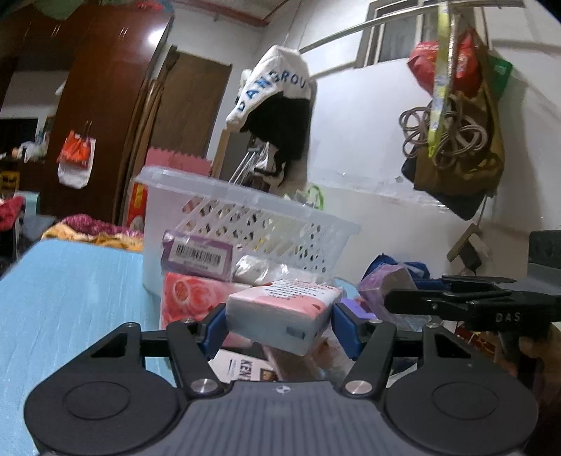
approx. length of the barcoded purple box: 59 millimetres
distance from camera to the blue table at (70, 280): 206 millimetres
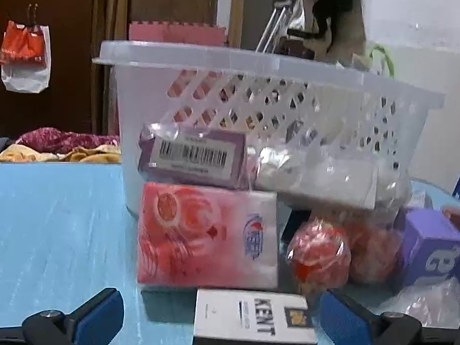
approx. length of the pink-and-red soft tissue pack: 72 millimetres
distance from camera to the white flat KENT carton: 161 millimetres
